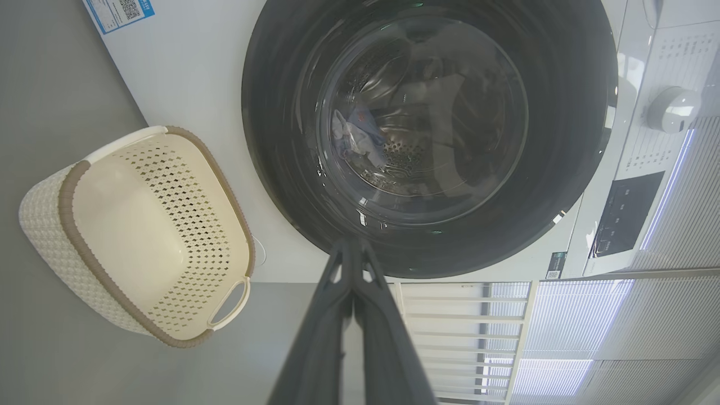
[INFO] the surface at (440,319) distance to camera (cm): 167.3
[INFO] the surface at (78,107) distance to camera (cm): 37.1
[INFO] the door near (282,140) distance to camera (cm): 39.0
